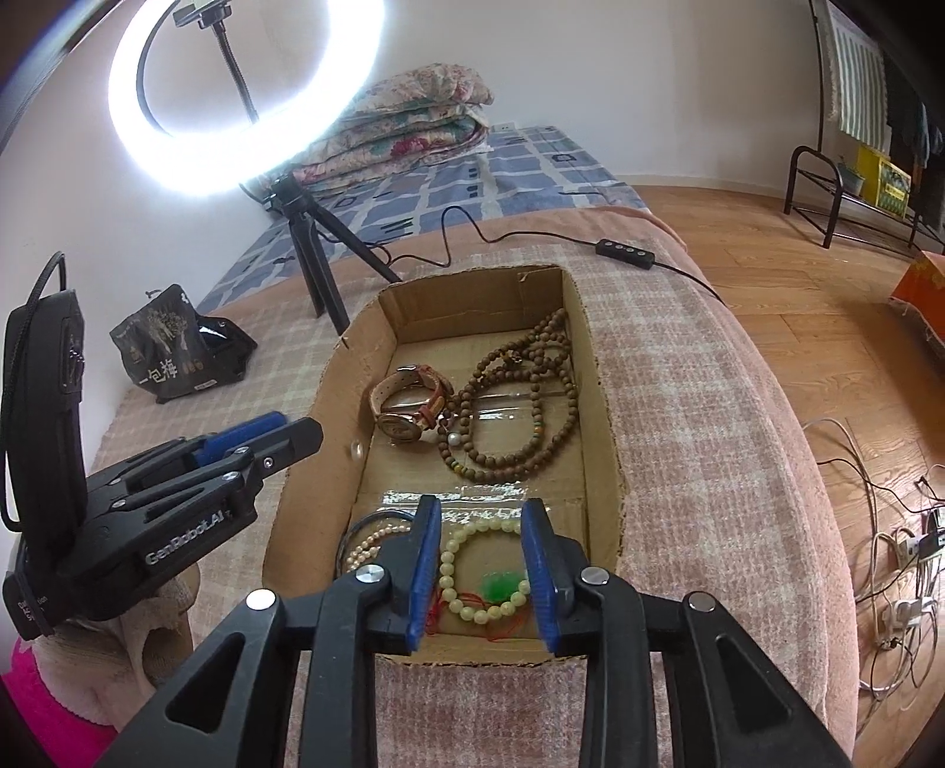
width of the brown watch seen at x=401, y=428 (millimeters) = 59
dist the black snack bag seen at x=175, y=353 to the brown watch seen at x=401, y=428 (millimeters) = 365
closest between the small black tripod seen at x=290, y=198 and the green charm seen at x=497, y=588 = green charm
